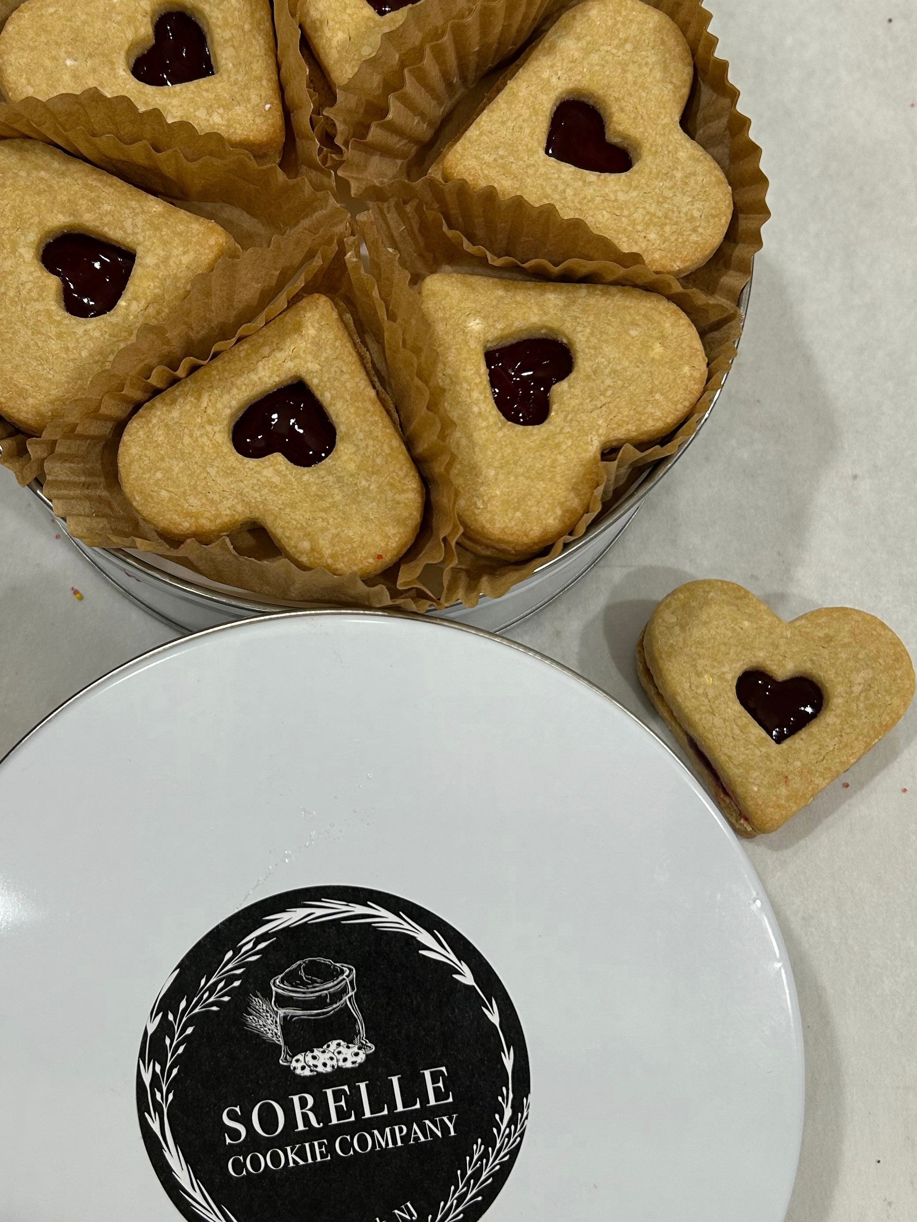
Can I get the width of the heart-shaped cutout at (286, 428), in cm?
I'd put it at 2.2 centimeters.

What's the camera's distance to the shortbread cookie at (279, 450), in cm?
It's roughly 36.6 centimeters from the lens.

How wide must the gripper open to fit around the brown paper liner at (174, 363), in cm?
About 7.9 centimeters across.

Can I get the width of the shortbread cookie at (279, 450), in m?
roughly 0.061 meters

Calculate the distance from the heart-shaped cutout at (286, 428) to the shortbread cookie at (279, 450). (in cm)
0.5 centimeters or so.

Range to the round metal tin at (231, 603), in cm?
About 36.8 centimeters.

